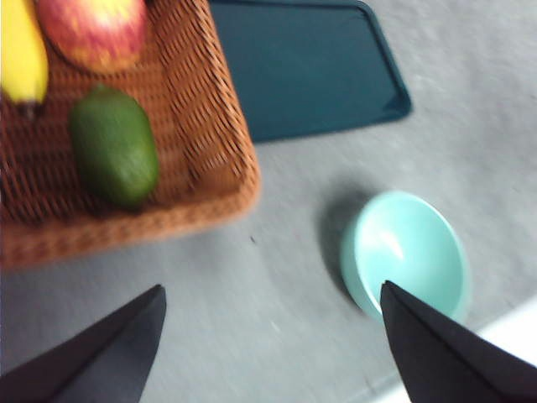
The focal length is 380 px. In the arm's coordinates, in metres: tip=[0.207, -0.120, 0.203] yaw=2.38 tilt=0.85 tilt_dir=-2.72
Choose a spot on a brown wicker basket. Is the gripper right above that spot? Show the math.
Brown wicker basket: at (201, 127)
Where the gripper would land: (177, 336)
Error right in the image ≈ -0.003 m
Error up in the image ≈ 0.156 m
Image right, in the arm's axes = (cos(yaw), sin(yaw)) = (cos(2.38), sin(2.38)) = (-0.724, 0.690)
Image up, in the arm's axes = (-sin(yaw), cos(yaw)) = (-0.690, -0.724)
Move = error right × image right + error up × image up = -0.003 × (-0.724, 0.690) + 0.156 × (-0.690, -0.724) = (-0.105, -0.115) m
Goal = tip + move = (0.207, -0.120) + (-0.105, -0.115) = (0.102, -0.235) m
Length of the move = √((-0.105)² + (-0.115)²) = 0.156 m
Lined up (within 0.02 m)? 0.156 ≥ 0.02, so no
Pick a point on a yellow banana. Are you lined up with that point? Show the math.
Yellow banana: at (22, 49)
Where the gripper would land: (177, 336)
Error right in the image ≈ -0.127 m
Error up in the image ≈ 0.168 m
Image right, in the arm's axes = (cos(yaw), sin(yaw)) = (cos(2.38), sin(2.38)) = (-0.724, 0.690)
Image up, in the arm's axes = (-sin(yaw), cos(yaw)) = (-0.690, -0.724)
Move = error right × image right + error up × image up = -0.127 × (-0.724, 0.690) + 0.168 × (-0.690, -0.724) = (-0.024, -0.209) m
Goal = tip + move = (0.207, -0.120) + (-0.024, -0.209) = (0.183, -0.329) m
Length of the move = √((-0.024)² + (-0.209)²) = 0.210 m
Lined up (within 0.02 m)? 0.210 ≥ 0.02, so no
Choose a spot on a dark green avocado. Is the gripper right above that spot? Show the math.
Dark green avocado: at (114, 148)
Where the gripper would land: (177, 336)
Error right in the image ≈ -0.061 m
Error up in the image ≈ 0.106 m
Image right, in the arm's axes = (cos(yaw), sin(yaw)) = (cos(2.38), sin(2.38)) = (-0.724, 0.690)
Image up, in the arm's axes = (-sin(yaw), cos(yaw)) = (-0.690, -0.724)
Move = error right × image right + error up × image up = -0.061 × (-0.724, 0.690) + 0.106 × (-0.690, -0.724) = (-0.029, -0.119) m
Goal = tip + move = (0.207, -0.120) + (-0.029, -0.119) = (0.178, -0.239) m
Length of the move = √((-0.029)² + (-0.119)²) = 0.122 m
Lined up (within 0.02 m)? 0.122 ≥ 0.02, so no
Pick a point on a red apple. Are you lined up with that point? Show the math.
Red apple: at (93, 32)
Where the gripper would land: (177, 336)
Error right in the image ≈ -0.086 m
Error up in the image ≈ 0.185 m
Image right, in the arm's axes = (cos(yaw), sin(yaw)) = (cos(2.38), sin(2.38)) = (-0.724, 0.690)
Image up, in the arm's axes = (-sin(yaw), cos(yaw)) = (-0.690, -0.724)
Move = error right × image right + error up × image up = -0.086 × (-0.724, 0.690) + 0.185 × (-0.690, -0.724) = (-0.065, -0.193) m
Goal = tip + move = (0.207, -0.120) + (-0.065, -0.193) = (0.142, -0.313) m
Length of the move = √((-0.065)² + (-0.193)²) = 0.204 m
Lined up (within 0.02 m)? 0.204 ≥ 0.02, so no
